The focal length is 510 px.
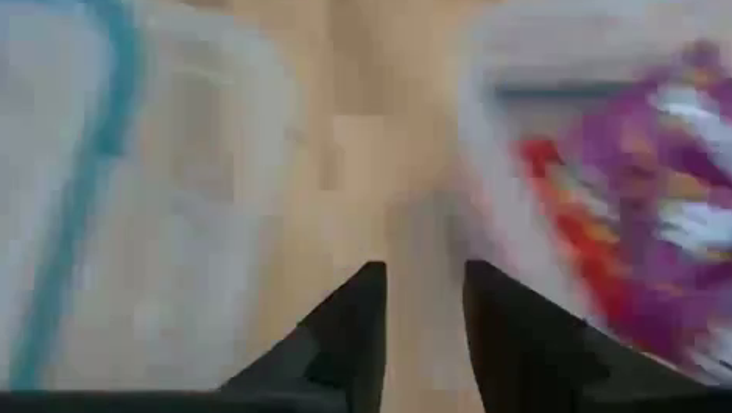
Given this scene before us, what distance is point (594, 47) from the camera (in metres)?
0.251

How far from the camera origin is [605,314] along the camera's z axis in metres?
0.163

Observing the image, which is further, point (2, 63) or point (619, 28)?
point (619, 28)

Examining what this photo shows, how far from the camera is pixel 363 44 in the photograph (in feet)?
0.748

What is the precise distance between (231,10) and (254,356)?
0.485ft

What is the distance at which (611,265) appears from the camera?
16.5cm

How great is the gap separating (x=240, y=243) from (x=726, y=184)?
0.170 metres

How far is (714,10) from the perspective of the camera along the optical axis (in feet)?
0.915

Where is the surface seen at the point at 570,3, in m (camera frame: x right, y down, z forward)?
(0.108, -0.107, 0.260)

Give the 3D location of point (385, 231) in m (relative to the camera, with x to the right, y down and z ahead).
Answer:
(0.008, 0.010, 0.196)

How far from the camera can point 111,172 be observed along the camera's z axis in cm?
18.7

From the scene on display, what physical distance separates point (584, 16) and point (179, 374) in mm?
251

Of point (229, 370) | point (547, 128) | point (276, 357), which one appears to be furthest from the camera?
point (547, 128)

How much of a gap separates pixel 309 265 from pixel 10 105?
12.7 centimetres

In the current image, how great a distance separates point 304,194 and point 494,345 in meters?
0.124

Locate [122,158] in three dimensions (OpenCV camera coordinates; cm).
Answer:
(-9.0, -1.8, 19.0)

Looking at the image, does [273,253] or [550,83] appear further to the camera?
[550,83]

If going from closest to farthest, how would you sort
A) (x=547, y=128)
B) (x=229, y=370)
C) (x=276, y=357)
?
1. (x=276, y=357)
2. (x=229, y=370)
3. (x=547, y=128)

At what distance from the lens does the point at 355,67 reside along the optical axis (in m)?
0.222

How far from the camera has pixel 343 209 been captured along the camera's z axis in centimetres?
19.6

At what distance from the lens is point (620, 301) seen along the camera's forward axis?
0.162m

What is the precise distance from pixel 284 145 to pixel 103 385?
0.103 m

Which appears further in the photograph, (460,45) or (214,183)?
(460,45)
